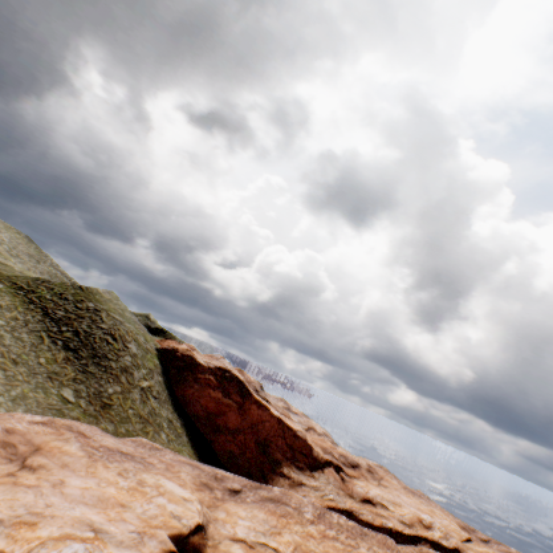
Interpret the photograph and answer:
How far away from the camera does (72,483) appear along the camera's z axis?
24820 millimetres

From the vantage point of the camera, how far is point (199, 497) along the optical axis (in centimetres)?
3127

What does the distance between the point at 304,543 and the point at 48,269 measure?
2440 inches

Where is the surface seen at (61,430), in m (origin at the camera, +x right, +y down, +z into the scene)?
(-13.95, 10.00, 29.06)

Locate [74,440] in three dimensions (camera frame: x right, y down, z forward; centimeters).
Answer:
(-1298, 1061, 2882)

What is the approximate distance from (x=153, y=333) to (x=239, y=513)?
138 ft

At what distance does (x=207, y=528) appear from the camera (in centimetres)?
2819

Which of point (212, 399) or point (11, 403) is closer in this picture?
point (11, 403)

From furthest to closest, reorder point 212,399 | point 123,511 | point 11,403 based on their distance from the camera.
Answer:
point 212,399, point 11,403, point 123,511

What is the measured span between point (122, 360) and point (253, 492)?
18.5m

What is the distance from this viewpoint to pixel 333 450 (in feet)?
197

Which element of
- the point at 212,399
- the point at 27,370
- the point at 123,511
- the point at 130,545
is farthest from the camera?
the point at 212,399

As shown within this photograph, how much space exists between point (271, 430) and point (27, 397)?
2721cm

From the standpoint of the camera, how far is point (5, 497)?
21.5 m

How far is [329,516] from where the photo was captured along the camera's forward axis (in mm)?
36046

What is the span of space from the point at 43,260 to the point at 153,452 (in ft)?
178

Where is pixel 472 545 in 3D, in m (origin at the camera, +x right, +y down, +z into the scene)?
(22.32, 30.33, 48.59)

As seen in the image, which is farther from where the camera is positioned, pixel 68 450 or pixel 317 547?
pixel 317 547

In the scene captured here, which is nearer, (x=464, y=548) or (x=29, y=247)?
(x=464, y=548)

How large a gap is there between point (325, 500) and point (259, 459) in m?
8.44

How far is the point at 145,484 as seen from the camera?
27872 millimetres

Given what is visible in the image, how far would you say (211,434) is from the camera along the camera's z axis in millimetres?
48799

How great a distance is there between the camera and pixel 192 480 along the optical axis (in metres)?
32.6
